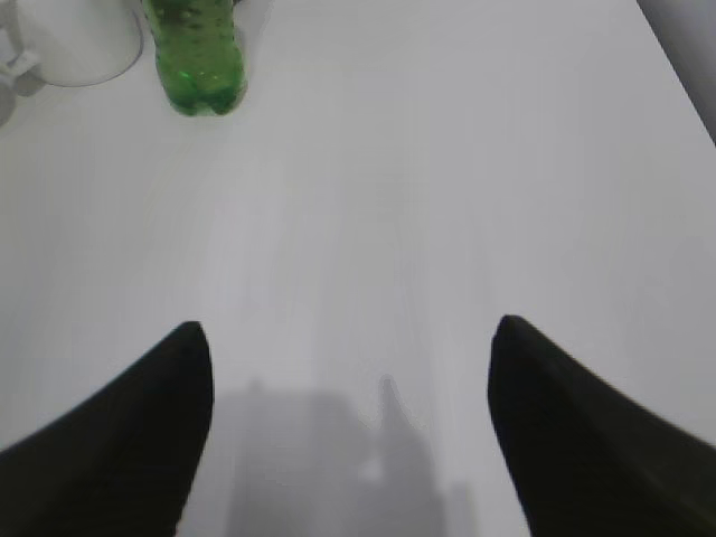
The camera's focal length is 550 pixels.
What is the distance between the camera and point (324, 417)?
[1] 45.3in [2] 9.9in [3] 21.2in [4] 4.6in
2
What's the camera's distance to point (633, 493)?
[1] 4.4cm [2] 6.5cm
2
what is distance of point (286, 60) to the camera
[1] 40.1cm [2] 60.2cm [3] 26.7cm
1
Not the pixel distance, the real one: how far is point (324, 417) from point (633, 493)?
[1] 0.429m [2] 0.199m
2
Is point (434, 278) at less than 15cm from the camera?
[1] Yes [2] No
2
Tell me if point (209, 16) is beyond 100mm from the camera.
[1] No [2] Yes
2
